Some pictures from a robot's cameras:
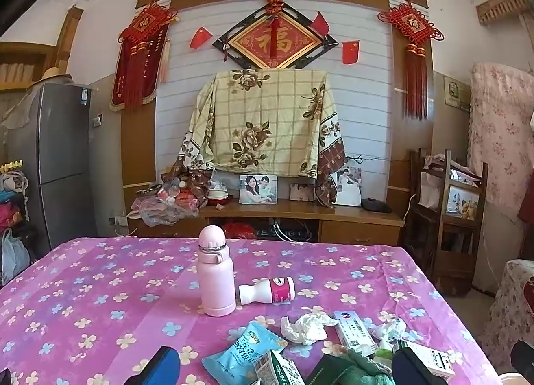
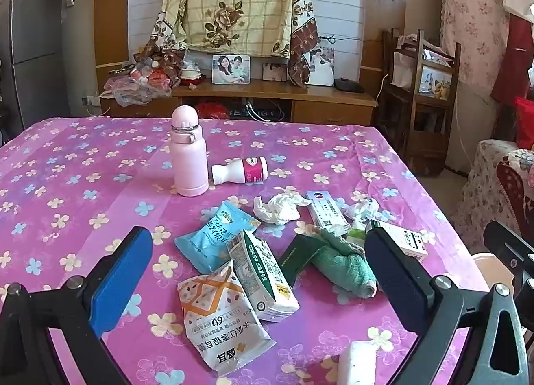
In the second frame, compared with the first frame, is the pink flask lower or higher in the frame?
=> higher
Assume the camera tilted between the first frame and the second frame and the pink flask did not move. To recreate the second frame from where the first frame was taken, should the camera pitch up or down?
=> down
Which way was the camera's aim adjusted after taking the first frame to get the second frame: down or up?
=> down
